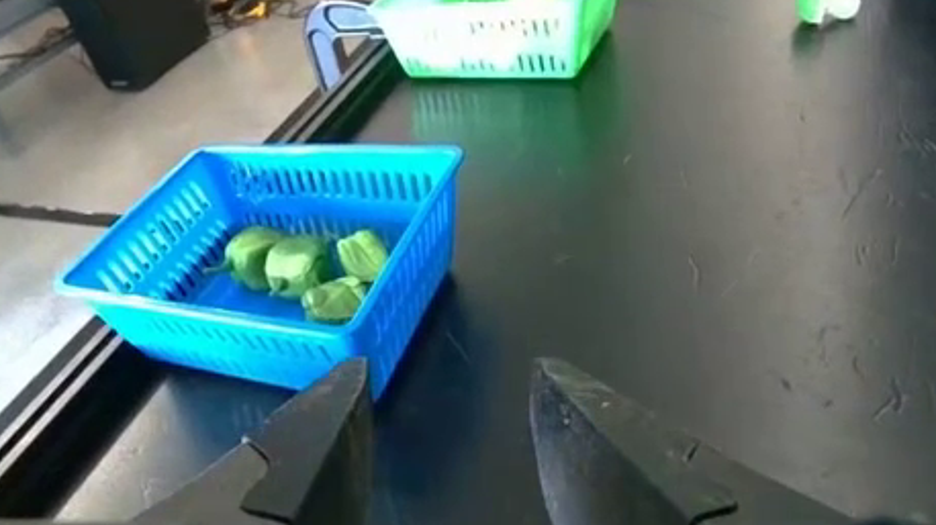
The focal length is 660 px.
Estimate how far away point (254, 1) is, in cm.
379.4
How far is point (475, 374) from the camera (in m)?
0.261
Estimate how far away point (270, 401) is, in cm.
27.8
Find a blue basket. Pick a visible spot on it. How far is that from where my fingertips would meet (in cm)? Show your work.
Where the fingertips would meet: pixel (460, 392), depth ≈ 11.0 cm
Blue basket: pixel (328, 191), depth ≈ 32.6 cm
Ahead = object depth - fingertip depth = 32.6 - 11.0 = 21.6 cm
Right of the fingertips ≈ -4.5 cm
Down from the fingertips ≈ -6.1 cm
Distance = sqrt(ahead^2 + right^2 + down^2) = sqrt(21.6^2 + (-4.5)^2 + (-6.1)^2) = 22.9 cm
